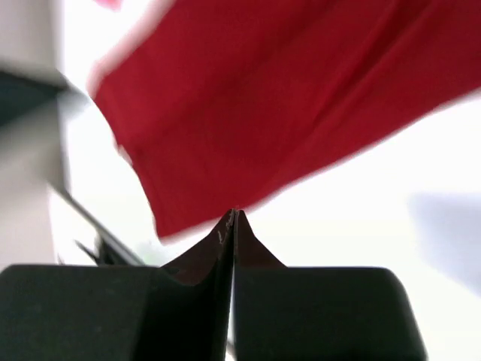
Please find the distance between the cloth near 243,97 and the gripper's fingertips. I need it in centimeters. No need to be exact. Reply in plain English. Approximately 15 cm.
